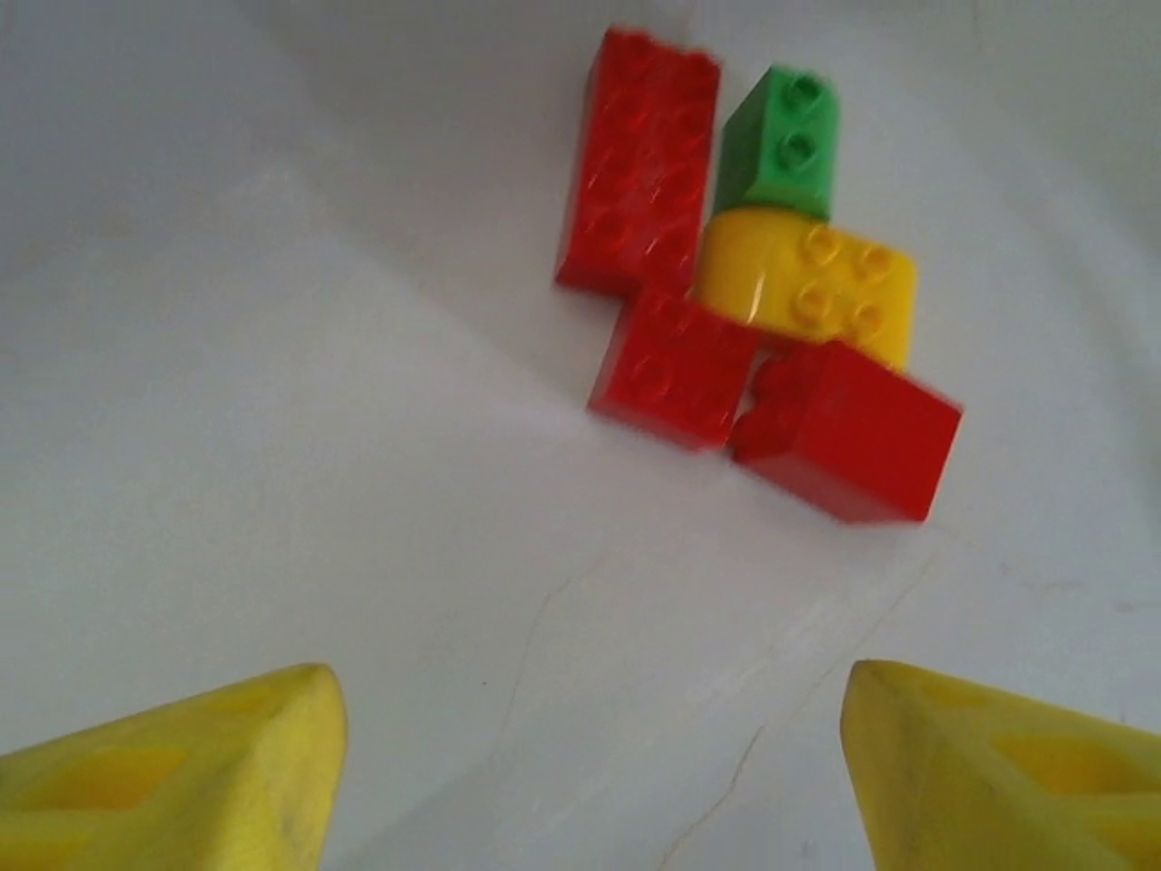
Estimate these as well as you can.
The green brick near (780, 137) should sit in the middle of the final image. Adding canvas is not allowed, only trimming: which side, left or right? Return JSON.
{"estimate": "left"}

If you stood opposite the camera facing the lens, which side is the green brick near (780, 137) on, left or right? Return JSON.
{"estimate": "left"}

